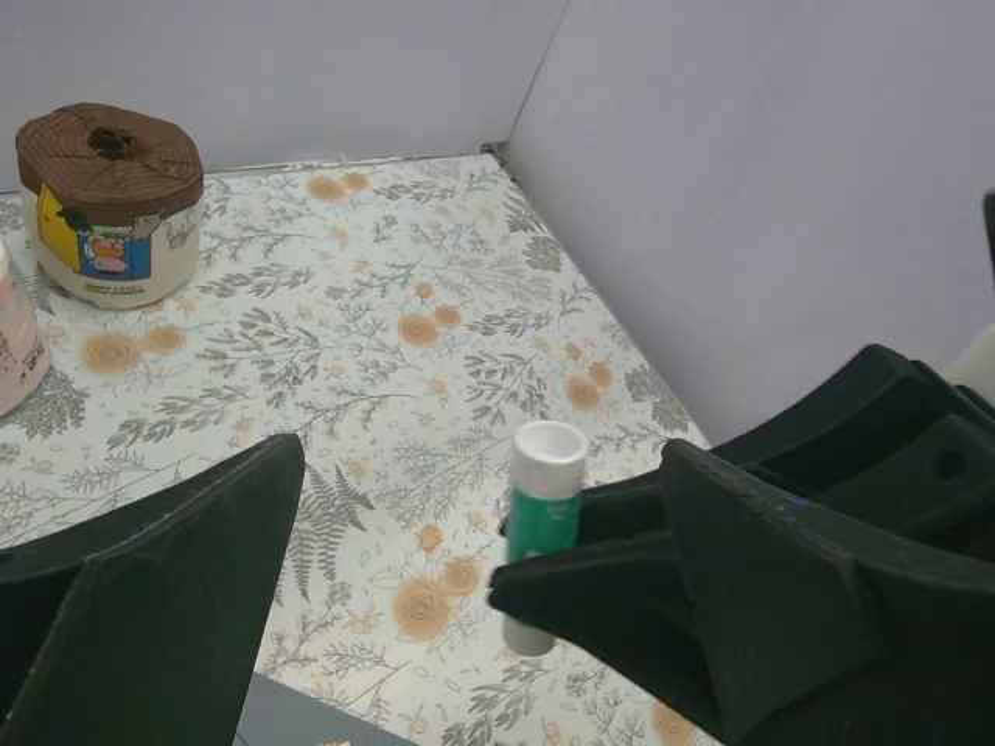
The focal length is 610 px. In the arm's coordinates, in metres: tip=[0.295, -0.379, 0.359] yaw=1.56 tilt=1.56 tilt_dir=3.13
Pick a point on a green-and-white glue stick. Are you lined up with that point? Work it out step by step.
Green-and-white glue stick: at (551, 449)
Spot straight below the gripper: (279, 703)
Gap right in the picture ≈ 0.018 m
Gap up in the picture ≈ 0.003 m
Picture right, in the arm's axes = (cos(yaw), sin(yaw)) = (cos(1.56), sin(1.56)) = (0.011, 1.000)
Picture up, in the arm's axes = (-sin(yaw), cos(yaw)) = (-1.000, 0.011)
Move = gap right × picture right + gap up × picture up = 0.018 × (0.011, 1.000) + 0.003 × (-1.000, 0.011) = (-0.003, 0.018) m
New position = tip + move = (0.295, -0.379) + (-0.003, 0.018) = (0.292, -0.361) m
Length of the move = √((-0.003)² + 0.018²) = 0.018 m
Lined up (within 0.02 m)? 0.018 < 0.02, so yes
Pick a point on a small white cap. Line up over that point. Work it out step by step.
Small white cap: at (523, 637)
Spot straight below the gripper: (279, 703)
Gap right in the picture ≈ 0.035 m
Gap up in the picture ≈ -0.027 m (measured in the arm's xy plane; from this camera angle, the point appears above the landing spot)
Picture right, in the arm's axes = (cos(yaw), sin(yaw)) = (cos(1.56), sin(1.56)) = (0.011, 1.000)
Picture up, in the arm's axes = (-sin(yaw), cos(yaw)) = (-1.000, 0.011)
Move = gap right × picture right + gap up × picture up = 0.035 × (0.011, 1.000) + (-0.027) × (-1.000, 0.011) = (0.027, 0.035) m
New position = tip + move = (0.295, -0.379) + (0.027, 0.035) = (0.322, -0.344) m
Length of the move = √(0.027² + 0.035²) = 0.044 m
Lined up already (within 0.02 m)? 0.044 ≥ 0.02, so no
